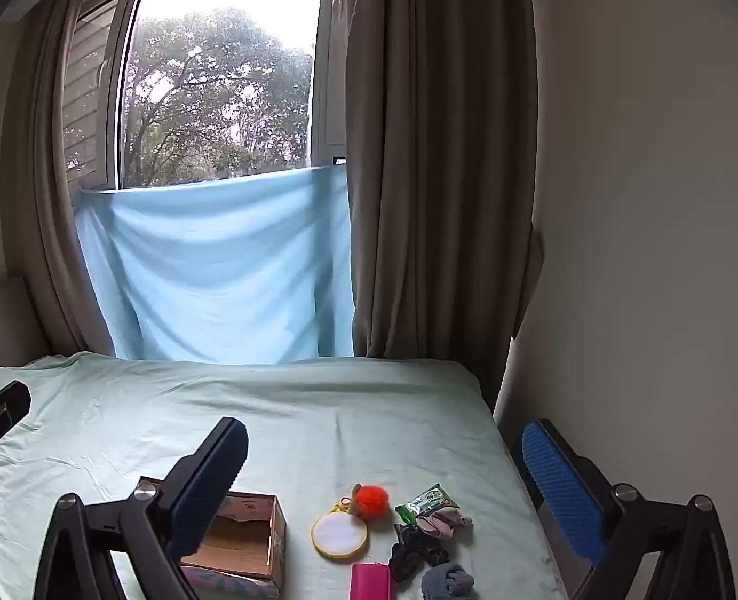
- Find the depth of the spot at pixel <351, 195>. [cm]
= 95.5
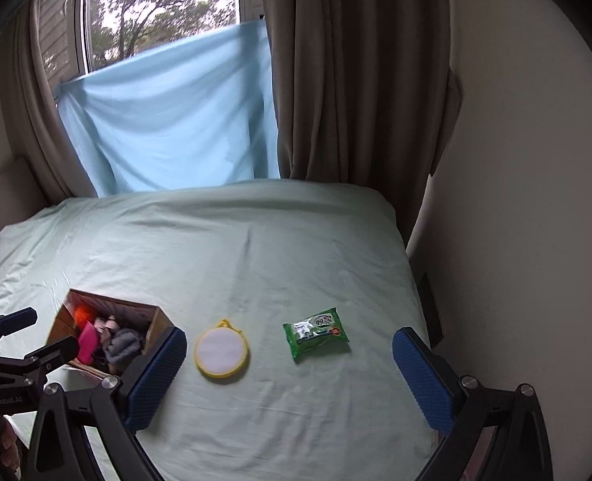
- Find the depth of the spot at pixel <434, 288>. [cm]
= 69.0
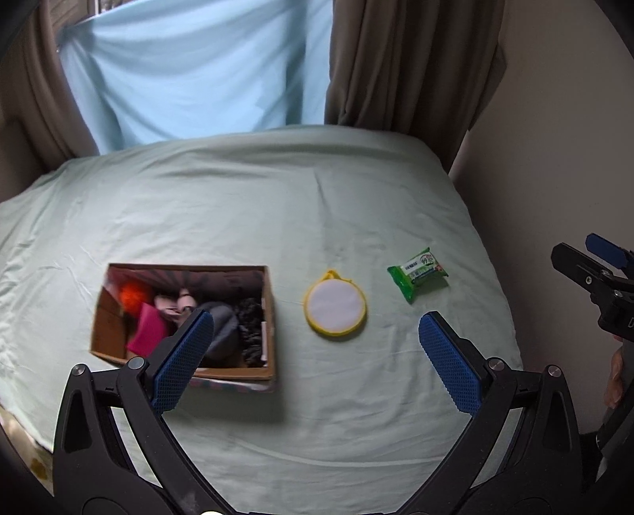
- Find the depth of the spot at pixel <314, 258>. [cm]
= 46.6
